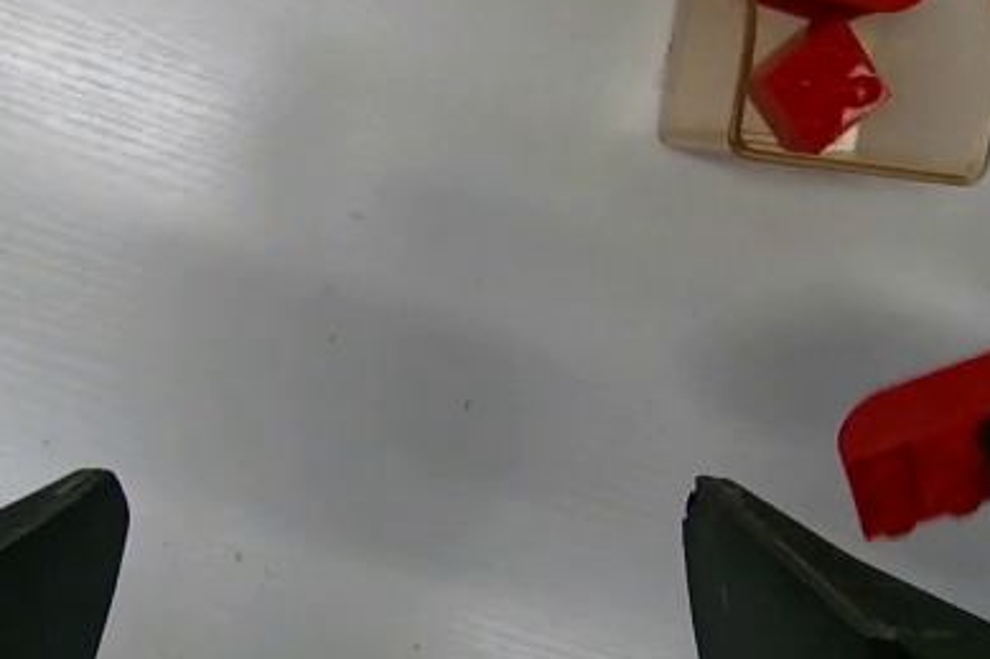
How far from the tips of my gripper is the red lego seen at [820, 85]? Roughly 240 millimeters
